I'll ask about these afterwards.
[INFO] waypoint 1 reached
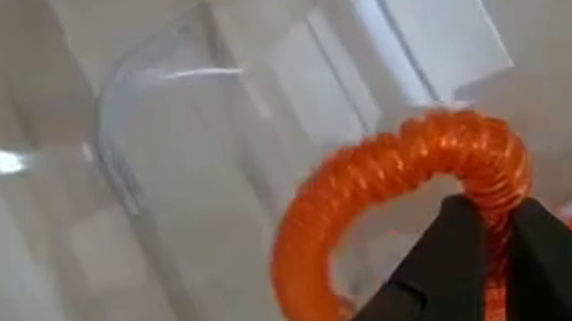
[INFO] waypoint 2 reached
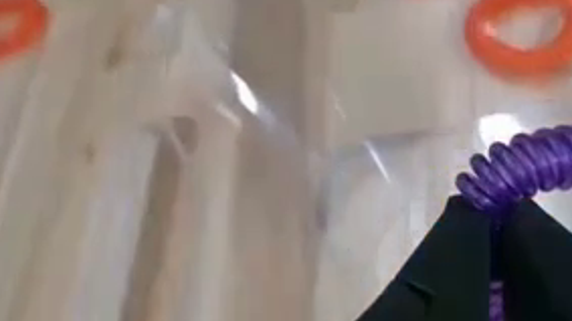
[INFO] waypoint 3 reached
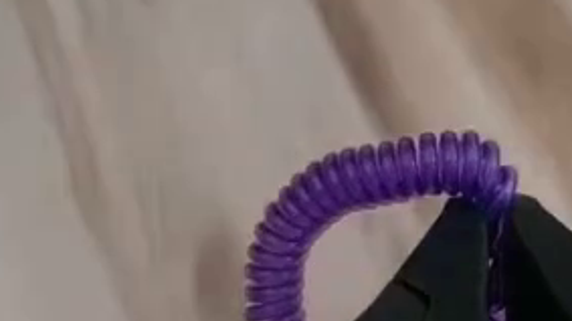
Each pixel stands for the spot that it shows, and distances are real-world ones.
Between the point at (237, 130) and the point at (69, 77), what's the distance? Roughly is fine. 0.07 m
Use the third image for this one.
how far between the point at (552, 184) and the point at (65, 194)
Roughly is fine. 0.17 m
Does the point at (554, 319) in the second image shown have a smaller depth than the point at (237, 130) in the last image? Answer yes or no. yes
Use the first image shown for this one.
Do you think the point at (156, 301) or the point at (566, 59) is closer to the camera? the point at (566, 59)
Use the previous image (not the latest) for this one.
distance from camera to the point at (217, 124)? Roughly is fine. 0.32 m
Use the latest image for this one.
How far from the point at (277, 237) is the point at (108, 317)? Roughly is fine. 0.12 m
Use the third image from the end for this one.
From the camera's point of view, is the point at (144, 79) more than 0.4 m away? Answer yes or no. no
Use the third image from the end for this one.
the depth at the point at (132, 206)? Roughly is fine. 0.20 m
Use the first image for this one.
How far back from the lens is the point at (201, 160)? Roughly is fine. 0.19 m
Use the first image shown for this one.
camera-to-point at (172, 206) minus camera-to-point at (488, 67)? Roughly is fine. 0.04 m
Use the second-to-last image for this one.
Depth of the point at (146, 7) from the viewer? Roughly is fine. 0.39 m
